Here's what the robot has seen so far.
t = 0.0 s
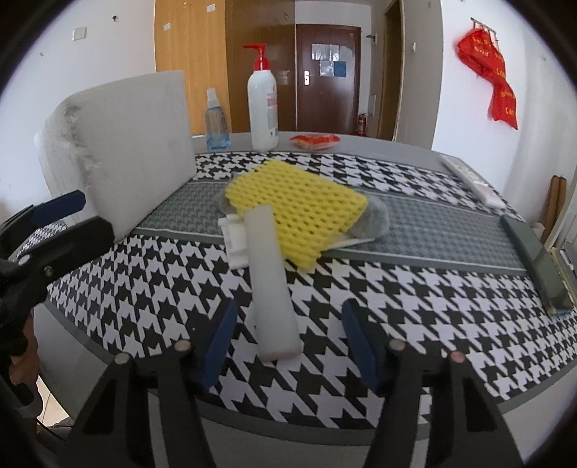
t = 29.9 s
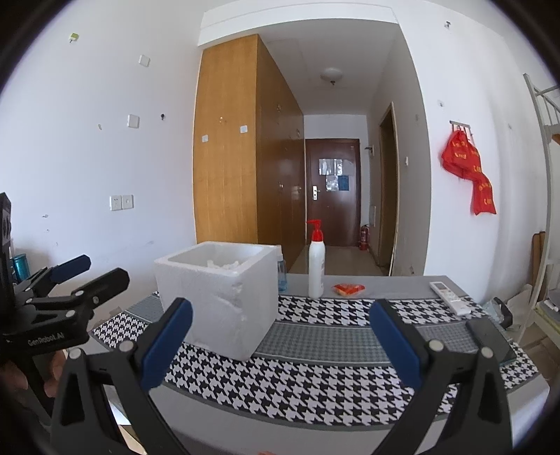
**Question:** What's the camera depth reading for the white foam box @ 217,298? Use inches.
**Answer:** 11.6in

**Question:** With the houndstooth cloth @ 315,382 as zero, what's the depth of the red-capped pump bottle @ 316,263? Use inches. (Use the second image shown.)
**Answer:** 9.9in

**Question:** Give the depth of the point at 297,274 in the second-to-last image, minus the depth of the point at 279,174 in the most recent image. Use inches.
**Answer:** -80.1in

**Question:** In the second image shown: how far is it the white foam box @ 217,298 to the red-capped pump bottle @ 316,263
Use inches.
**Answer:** 11.3in

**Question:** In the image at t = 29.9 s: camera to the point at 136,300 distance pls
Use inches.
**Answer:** 44.5in

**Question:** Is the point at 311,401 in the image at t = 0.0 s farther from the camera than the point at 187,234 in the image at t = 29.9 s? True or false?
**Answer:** False

